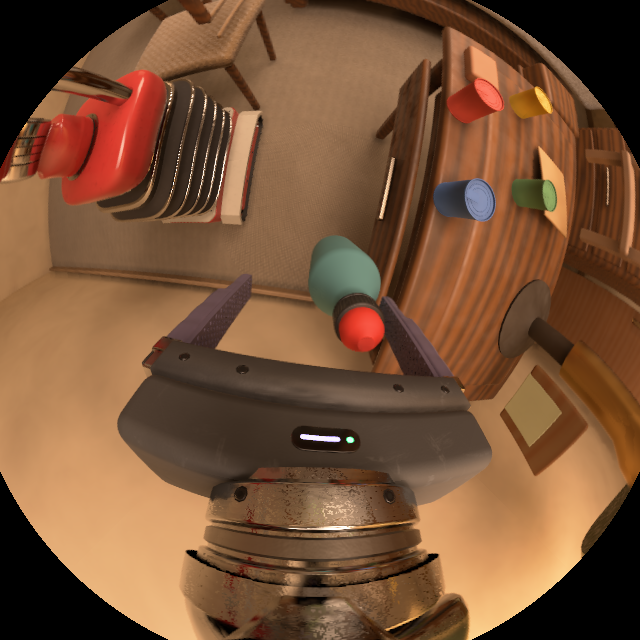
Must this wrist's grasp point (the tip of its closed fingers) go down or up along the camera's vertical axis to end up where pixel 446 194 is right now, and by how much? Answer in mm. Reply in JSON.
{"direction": "up", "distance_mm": 162}

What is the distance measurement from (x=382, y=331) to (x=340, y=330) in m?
0.026

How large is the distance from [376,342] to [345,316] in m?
0.025

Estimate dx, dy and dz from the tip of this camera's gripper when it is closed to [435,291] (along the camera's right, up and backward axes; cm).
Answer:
(22.0, 3.0, -15.1)

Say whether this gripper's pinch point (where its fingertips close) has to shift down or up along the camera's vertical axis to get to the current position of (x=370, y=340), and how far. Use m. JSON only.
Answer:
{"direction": "down", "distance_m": 0.035}

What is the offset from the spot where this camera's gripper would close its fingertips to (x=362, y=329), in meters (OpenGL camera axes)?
(0.027, -0.029, 0.089)

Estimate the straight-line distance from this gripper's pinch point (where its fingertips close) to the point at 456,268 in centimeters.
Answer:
29.8

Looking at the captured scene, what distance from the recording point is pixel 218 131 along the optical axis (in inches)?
20.48

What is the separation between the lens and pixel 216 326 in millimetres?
126

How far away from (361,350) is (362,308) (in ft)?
0.084

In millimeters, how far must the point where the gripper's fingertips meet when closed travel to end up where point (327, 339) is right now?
703

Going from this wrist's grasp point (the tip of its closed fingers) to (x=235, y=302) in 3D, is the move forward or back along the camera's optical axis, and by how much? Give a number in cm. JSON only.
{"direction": "back", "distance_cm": 4.9}

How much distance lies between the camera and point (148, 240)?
1013 mm

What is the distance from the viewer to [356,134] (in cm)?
79.8

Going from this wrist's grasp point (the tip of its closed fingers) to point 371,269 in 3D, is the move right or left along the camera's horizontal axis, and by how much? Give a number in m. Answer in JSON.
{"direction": "right", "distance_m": 0.050}

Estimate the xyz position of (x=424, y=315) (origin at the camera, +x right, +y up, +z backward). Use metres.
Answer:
(0.203, 0.009, -0.381)

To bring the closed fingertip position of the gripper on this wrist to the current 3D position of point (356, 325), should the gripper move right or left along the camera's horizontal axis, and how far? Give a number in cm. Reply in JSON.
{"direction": "right", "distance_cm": 2.4}

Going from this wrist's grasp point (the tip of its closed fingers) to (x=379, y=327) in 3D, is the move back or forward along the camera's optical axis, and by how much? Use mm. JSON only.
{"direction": "back", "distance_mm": 85}

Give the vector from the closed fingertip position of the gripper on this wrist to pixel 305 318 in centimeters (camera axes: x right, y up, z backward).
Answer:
(-6.7, -1.6, -82.4)

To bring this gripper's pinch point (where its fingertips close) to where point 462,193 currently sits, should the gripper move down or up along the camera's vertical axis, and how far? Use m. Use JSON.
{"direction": "up", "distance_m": 0.143}
